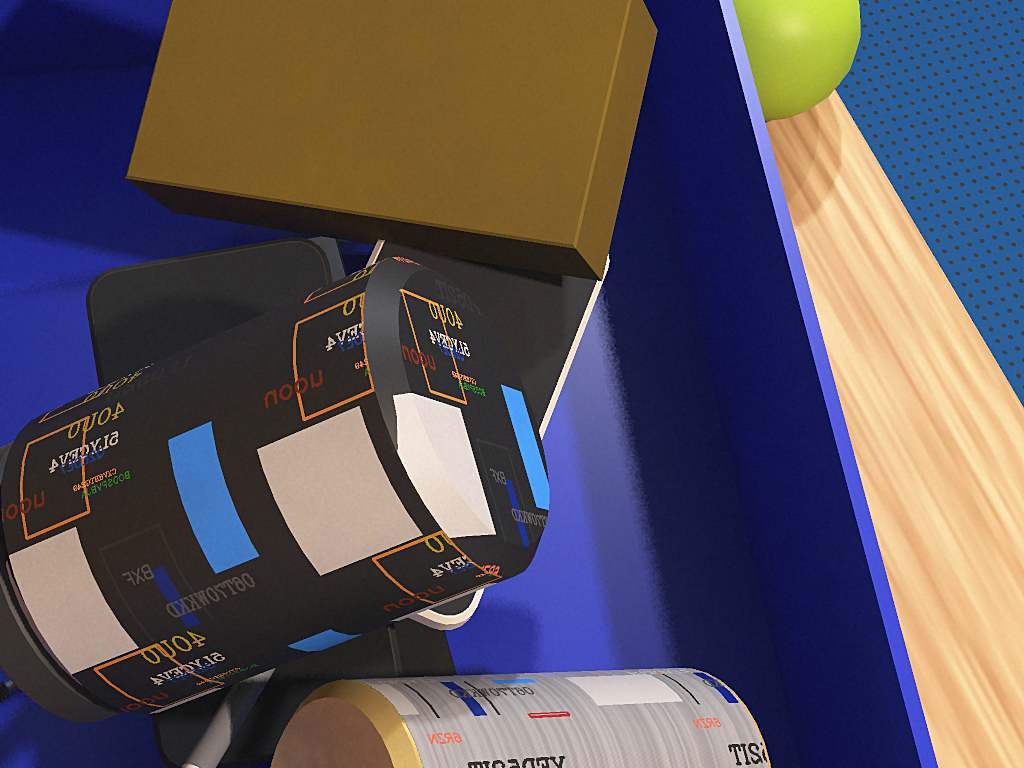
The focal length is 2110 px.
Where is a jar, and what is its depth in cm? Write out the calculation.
Position in the image: (266, 496)
Edges: (193, 346), (310, 654)
Span in pixels = sqrt((310 - 193)**2 + (654 - 346)**2) = 329 px
Physical span ~ 8.3 cm
Depth = focal length * physical span / span in pixels = 2110 * 8.3 / 329 = 53.2 cm
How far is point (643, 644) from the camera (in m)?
0.689
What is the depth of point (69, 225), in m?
0.768
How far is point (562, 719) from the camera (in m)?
0.523
